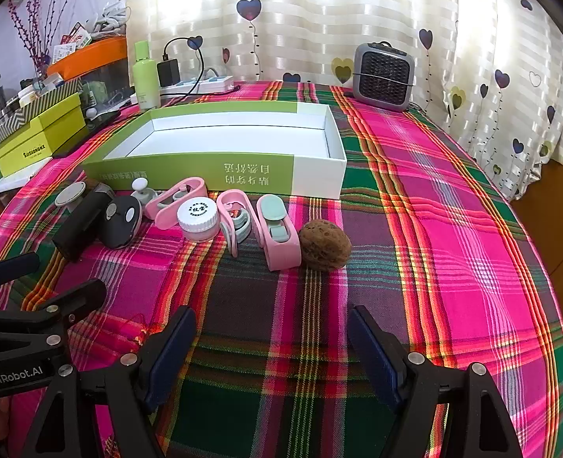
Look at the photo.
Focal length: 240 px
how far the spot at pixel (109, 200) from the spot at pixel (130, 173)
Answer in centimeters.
4.3 cm

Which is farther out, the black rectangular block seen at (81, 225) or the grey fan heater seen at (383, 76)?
the grey fan heater

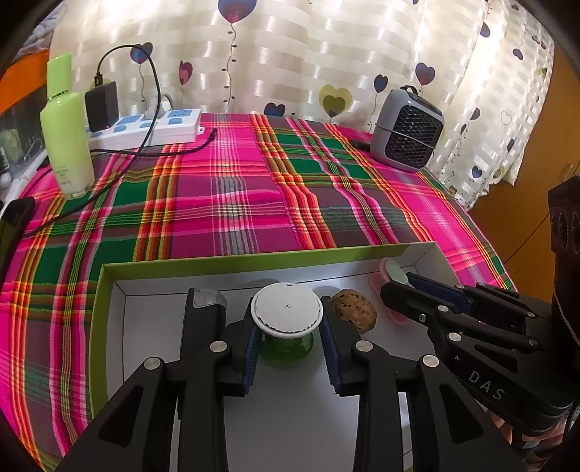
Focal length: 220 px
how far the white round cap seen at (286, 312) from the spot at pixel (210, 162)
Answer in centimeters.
19.1 cm

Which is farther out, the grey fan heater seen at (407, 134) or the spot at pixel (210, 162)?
the grey fan heater seen at (407, 134)

